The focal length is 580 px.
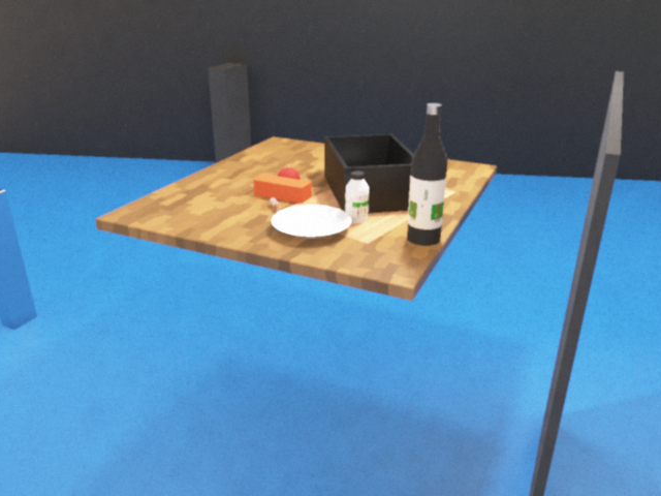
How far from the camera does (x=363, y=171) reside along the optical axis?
139.9cm

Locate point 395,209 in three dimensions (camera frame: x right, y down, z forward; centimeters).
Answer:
(16.2, -9.8, 145.7)

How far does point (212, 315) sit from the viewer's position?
2.737 m

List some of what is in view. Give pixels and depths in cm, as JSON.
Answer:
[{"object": "bottle", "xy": [357, 198], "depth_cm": 136.5}, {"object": "plate", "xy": [311, 221], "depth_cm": 139.0}, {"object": "block", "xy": [283, 188], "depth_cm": 151.7}]

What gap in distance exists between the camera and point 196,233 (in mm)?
1338

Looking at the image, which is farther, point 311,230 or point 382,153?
point 382,153

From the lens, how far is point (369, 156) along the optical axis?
1.693 m

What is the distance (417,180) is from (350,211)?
0.216 metres

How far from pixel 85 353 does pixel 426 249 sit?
5.859 feet

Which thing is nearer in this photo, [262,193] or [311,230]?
[311,230]

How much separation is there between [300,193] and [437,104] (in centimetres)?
46.0

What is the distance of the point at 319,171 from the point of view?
1.757 metres

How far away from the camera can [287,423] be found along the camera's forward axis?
2.087m

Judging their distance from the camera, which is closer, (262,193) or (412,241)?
(412,241)

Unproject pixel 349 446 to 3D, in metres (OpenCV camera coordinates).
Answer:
(0.065, 0.680, 1.983)

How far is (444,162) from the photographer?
3.968ft

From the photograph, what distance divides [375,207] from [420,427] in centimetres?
99.2

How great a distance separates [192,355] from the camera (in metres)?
2.450
